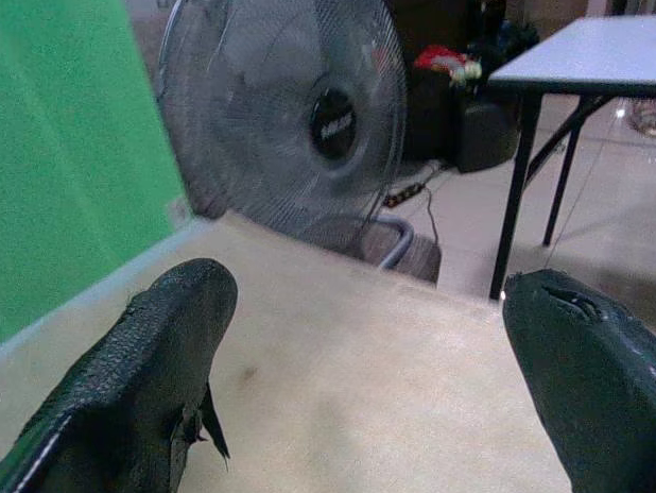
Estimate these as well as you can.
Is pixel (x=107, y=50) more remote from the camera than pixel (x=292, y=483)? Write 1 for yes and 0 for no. 1
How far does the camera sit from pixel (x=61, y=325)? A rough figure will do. 324 mm
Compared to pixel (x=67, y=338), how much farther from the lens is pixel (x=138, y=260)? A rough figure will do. 68 mm
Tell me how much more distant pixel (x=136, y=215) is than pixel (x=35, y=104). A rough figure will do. 78 mm
